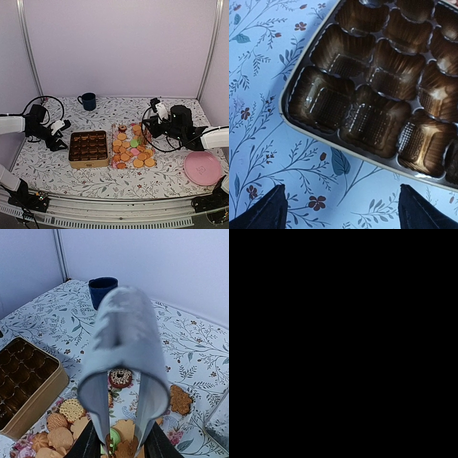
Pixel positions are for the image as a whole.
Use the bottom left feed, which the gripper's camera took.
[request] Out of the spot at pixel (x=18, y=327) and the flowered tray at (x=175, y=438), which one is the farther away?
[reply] The spot at pixel (x=18, y=327).
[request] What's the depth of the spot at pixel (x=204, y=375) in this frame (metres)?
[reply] Approximately 0.302 metres.
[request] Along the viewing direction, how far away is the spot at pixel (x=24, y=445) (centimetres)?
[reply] Approximately 22.1 centimetres.
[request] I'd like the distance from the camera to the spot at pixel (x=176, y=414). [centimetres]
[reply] Approximately 24.9 centimetres.
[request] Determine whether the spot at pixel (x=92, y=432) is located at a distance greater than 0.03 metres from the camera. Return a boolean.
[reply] True
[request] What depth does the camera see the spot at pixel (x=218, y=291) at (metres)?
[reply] Approximately 0.383 metres.
